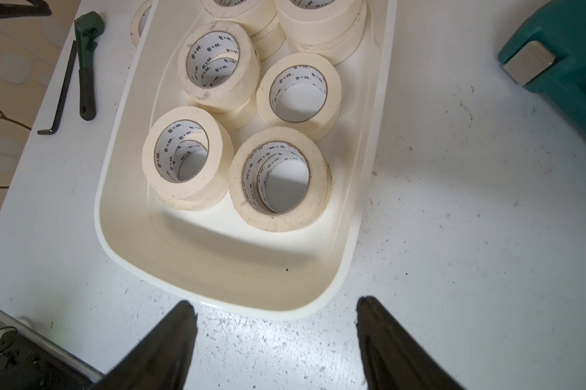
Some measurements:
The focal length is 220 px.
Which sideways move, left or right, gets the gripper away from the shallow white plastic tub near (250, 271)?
right

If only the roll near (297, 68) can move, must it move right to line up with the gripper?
no

